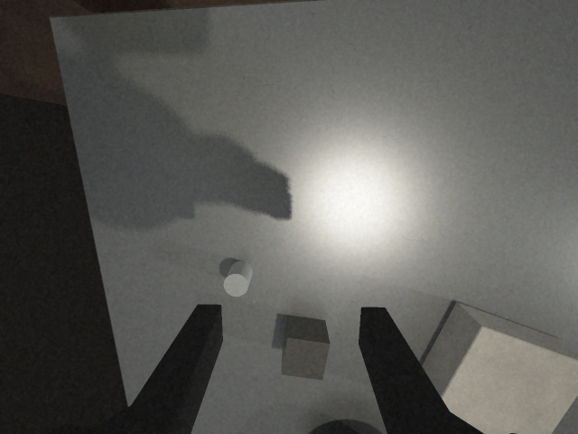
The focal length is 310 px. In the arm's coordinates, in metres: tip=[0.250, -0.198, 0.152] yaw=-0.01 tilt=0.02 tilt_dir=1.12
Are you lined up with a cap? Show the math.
Cap: pixel (237, 278)
Where the gripper would land: (290, 233)
Offset right in the picture ≈ -0.040 m
Offset up in the picture ≈ -0.028 m
Picture right, in the arm's axes = (cos(yaw), sin(yaw)) = (cos(-0.01), sin(-0.01)) = (1.000, -0.010)
Picture up, in the arm's axes = (-sin(yaw), cos(yaw)) = (0.010, 1.000)
Move = offset right × picture right + offset up × picture up = -0.040 × (1.000, -0.010) + (-0.028) × (0.010, 1.000) = (-0.040, -0.028) m
Goal = tip + move = (0.250, -0.198) + (-0.040, -0.028) = (0.210, -0.226) m
Distance to move = √((-0.040)² + (-0.028)²) = 0.049 m
Lined up (within 0.02 m)? 0.049 ≥ 0.02, so no
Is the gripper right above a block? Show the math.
Block: pixel (304, 347)
Where the gripper would land: (290, 233)
Offset right in the picture ≈ 0.012 m
Offset up in the picture ≈ -0.082 m
Picture right, in the arm's axes = (cos(yaw), sin(yaw)) = (cos(-0.01), sin(-0.01)) = (1.000, -0.010)
Picture up, in the arm's axes = (-sin(yaw), cos(yaw)) = (0.010, 1.000)
Move = offset right × picture right + offset up × picture up = 0.012 × (1.000, -0.010) + (-0.082) × (0.010, 1.000) = (0.011, -0.082) m
Goal = tip + move = (0.250, -0.198) + (0.011, -0.082) = (0.261, -0.280) m
Distance to move = √(0.011² + (-0.082)²) = 0.083 m
Lined up (within 0.02 m)? 0.083 ≥ 0.02, so no
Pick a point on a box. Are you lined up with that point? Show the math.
Box: pixel (501, 373)
Where the gripper would land: (290, 233)
Offset right in the picture ≈ 0.163 m
Offset up in the picture ≈ -0.100 m
Picture right, in the arm's axes = (cos(yaw), sin(yaw)) = (cos(-0.01), sin(-0.01)) = (1.000, -0.010)
Picture up, in the arm's axes = (-sin(yaw), cos(yaw)) = (0.010, 1.000)
Move = offset right × picture right + offset up × picture up = 0.163 × (1.000, -0.010) + (-0.100) × (0.010, 1.000) = (0.162, -0.102) m
Goal = tip + move = (0.250, -0.198) + (0.162, -0.102) = (0.412, -0.300) m
Distance to move = √(0.162² + (-0.102)²) = 0.191 m
Lined up (within 0.02 m)? 0.191 ≥ 0.02, so no
